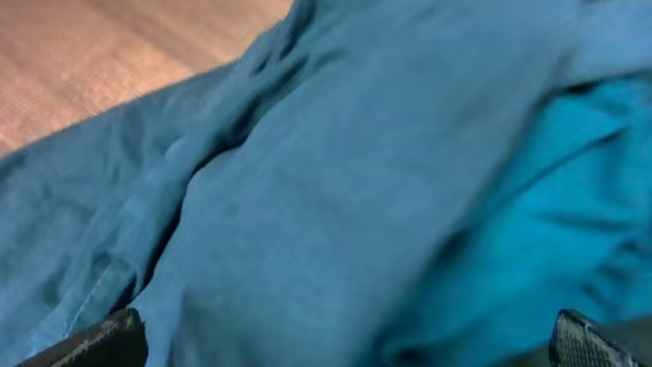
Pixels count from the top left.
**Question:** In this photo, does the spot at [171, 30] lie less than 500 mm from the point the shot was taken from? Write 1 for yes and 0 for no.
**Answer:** 1

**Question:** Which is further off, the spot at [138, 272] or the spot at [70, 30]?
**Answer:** Of the spot at [138, 272] and the spot at [70, 30], the one with the larger depth is the spot at [70, 30].

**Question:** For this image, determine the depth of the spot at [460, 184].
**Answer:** The spot at [460, 184] sits 141 mm from the camera.

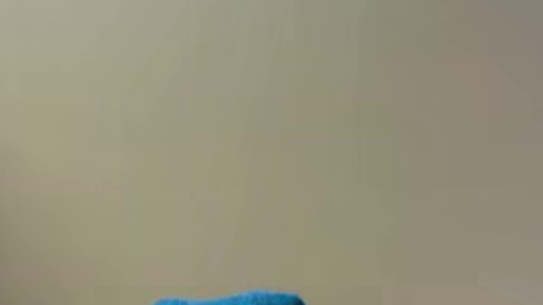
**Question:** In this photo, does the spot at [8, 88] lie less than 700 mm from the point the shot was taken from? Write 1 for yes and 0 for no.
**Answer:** 1

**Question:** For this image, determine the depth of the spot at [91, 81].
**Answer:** The spot at [91, 81] sits 439 mm from the camera.

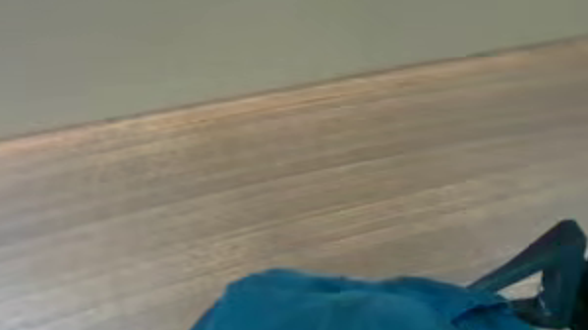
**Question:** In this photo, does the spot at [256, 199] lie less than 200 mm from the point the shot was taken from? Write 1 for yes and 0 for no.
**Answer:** 0

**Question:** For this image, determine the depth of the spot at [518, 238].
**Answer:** The spot at [518, 238] sits 542 mm from the camera.

